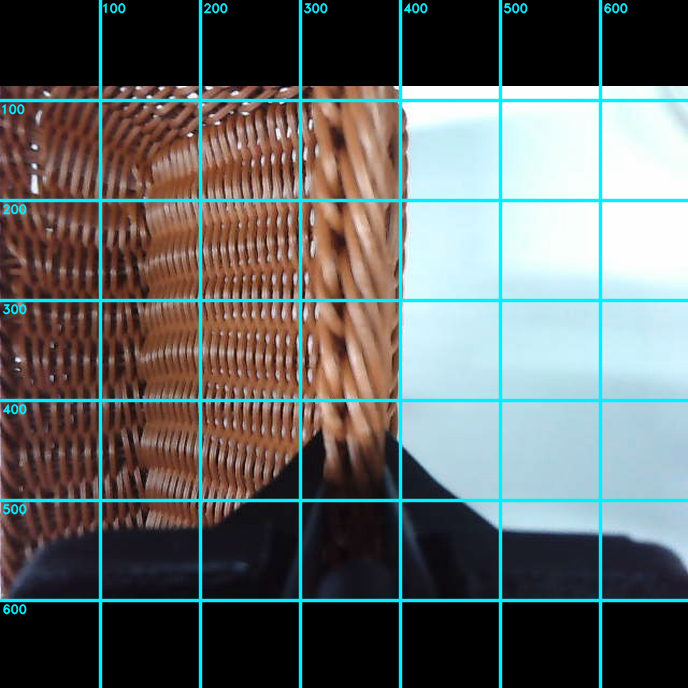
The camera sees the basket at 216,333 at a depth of 8.9 inches.
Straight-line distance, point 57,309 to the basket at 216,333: 3.3 inches.
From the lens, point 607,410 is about 9.5 inches away.
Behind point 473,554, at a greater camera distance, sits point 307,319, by 5.1 inches.
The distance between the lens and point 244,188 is 8.6 inches.
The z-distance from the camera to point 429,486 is 3.8 inches.
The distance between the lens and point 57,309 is 9.5 inches.
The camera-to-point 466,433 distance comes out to 10.3 inches.
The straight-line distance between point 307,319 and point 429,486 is 4.3 inches.
